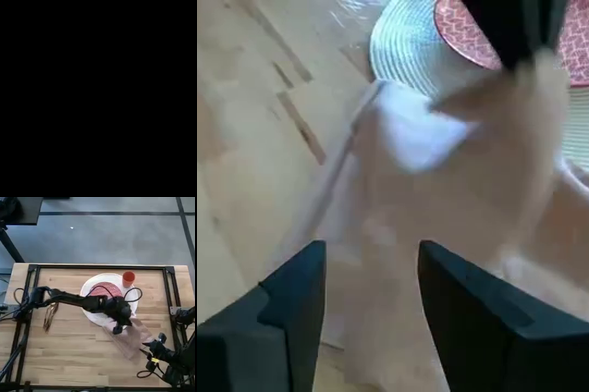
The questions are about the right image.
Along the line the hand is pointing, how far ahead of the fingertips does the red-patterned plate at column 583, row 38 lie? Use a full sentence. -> The remaining forward travel before the fingers are even with the red-patterned plate at column 583, row 38 is 30.1cm.
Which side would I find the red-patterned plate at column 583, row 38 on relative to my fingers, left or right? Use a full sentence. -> Horizontally, the red-patterned plate at column 583, row 38 is offset from the gripper to the right.
